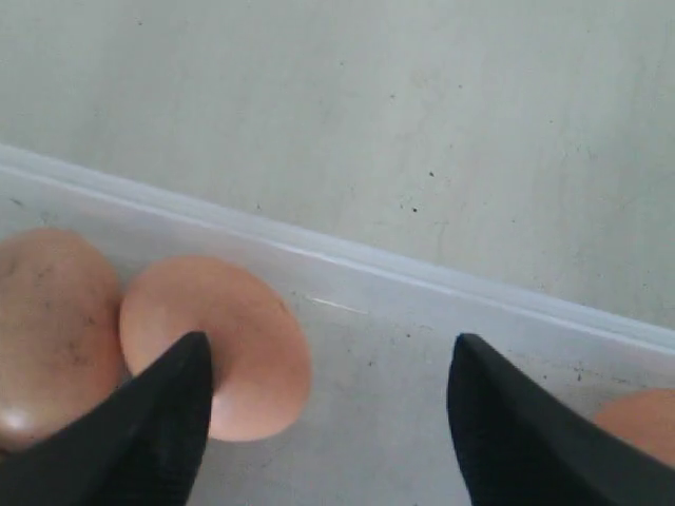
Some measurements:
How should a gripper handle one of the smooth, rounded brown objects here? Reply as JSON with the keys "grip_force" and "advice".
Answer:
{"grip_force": "gentle", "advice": "Close slowly around the sides and avoid squeezing or dropping it, as the shell can crack."}
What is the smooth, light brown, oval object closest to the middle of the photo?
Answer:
It is an egg.
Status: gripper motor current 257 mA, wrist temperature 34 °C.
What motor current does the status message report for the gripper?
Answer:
The gripper motor current is 257 mA.
Measure how much further back the point at 268,260 is relative to the brown egg at 233,343. Answer in mm. Roughly is fine. Number only.
Answer:
49
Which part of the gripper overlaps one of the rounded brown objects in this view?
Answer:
The left finger
Depth-wise, the point at 332,56 or the point at 259,442: which comes first?
Answer:
point at 259,442
Which one is deeper in the image, the point at 629,330 or the point at 185,463?
Answer:
point at 629,330
